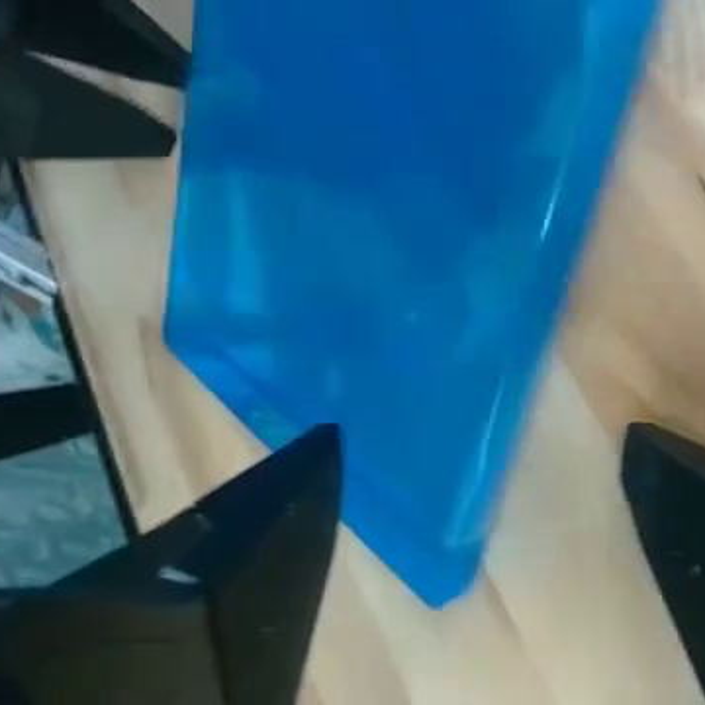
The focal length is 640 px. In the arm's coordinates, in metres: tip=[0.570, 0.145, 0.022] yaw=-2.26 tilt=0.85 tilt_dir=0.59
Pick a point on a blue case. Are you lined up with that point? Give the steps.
Blue case: pixel (406, 120)
Going straight down, the gripper lands at: (553, 445)
Gap right in the image ≈ -0.035 m
Gap up in the image ≈ 0.063 m
Image right, in the arm's axes = (cos(yaw), sin(yaw)) = (cos(-2.26), sin(-2.26)) = (-0.636, -0.772)
Image up, in the arm's axes = (-sin(yaw), cos(yaw)) = (0.772, -0.636)
Move = gap right × image right + gap up × image up = -0.035 × (-0.636, -0.772) + 0.063 × (0.772, -0.636) = (0.071, -0.013) m
New position = tip + move = (0.570, 0.145) + (0.071, -0.013) = (0.641, 0.132) m
Length of the move = √(0.071² + (-0.013)²) = 0.072 m
Lined up (within 0.02 m)? 0.072 ≥ 0.02, so no
